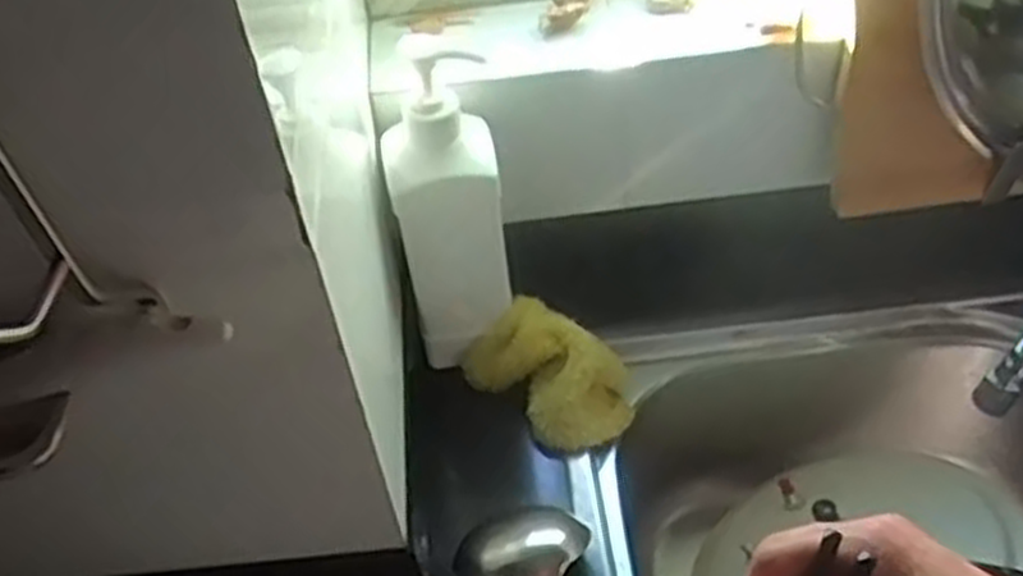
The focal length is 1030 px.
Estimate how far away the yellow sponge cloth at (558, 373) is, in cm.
80.7
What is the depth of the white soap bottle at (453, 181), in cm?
74.8
